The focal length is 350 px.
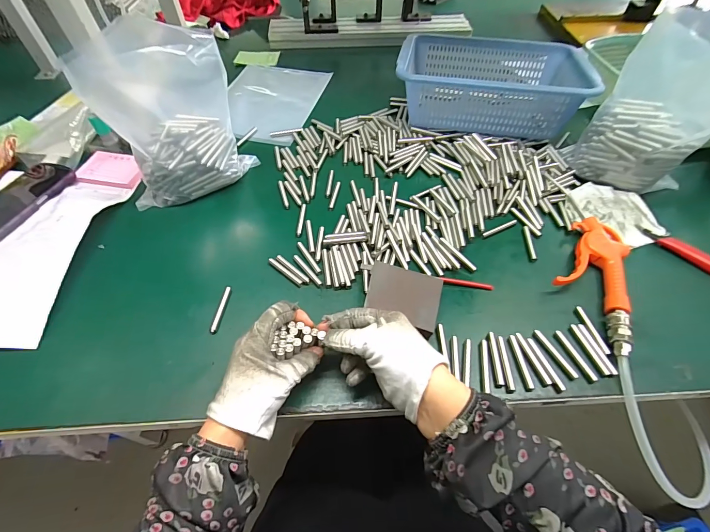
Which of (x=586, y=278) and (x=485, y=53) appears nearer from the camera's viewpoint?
(x=586, y=278)

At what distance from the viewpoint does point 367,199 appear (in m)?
0.505

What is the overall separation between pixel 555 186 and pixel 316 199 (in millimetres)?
351

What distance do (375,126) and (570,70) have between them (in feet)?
1.197

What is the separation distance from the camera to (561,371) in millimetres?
353

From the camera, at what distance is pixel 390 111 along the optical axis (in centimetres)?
66.5

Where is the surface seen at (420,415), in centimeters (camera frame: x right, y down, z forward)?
(5.3, 12.1, 28.0)

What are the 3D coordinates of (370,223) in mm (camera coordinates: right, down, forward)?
(21, -58, 471)

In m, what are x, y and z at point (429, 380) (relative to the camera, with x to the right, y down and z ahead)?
(0.057, 0.088, 0.267)

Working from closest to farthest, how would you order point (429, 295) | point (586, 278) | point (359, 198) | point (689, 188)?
point (429, 295) < point (586, 278) < point (359, 198) < point (689, 188)

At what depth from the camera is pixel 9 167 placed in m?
0.560

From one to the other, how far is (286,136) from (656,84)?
1.740ft

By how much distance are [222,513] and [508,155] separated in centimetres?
56.4

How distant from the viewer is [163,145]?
1.554ft

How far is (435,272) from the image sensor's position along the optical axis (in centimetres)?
43.0

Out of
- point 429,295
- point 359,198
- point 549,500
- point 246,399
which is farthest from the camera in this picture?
point 359,198

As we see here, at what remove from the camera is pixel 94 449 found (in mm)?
679

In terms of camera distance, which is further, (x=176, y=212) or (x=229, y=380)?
(x=176, y=212)

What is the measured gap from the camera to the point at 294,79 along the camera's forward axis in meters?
0.747

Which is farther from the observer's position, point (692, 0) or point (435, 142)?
point (692, 0)

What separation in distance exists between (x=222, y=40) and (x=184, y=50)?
0.589 metres

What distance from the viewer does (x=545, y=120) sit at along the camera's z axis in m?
0.548

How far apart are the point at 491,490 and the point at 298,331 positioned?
0.640ft
